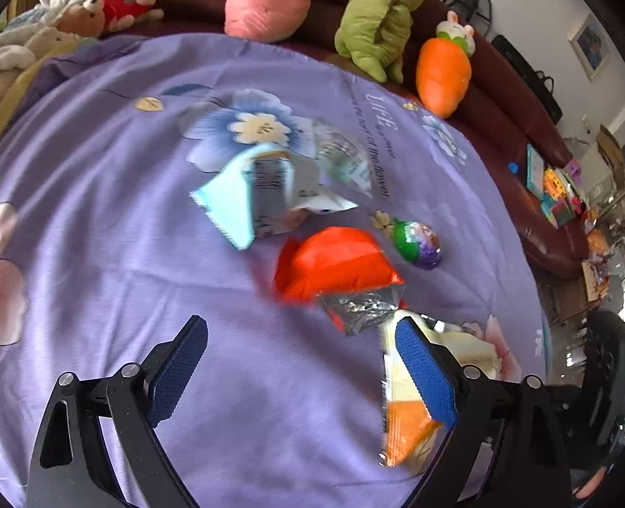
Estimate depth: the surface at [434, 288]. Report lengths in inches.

9.2 inches

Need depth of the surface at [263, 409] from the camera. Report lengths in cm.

13.4 centimetres

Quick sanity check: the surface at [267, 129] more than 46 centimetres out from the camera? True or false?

False

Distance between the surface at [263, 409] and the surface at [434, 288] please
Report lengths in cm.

19.2 centimetres

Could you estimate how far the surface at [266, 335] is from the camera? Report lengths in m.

0.155 metres

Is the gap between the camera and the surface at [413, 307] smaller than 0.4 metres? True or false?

True

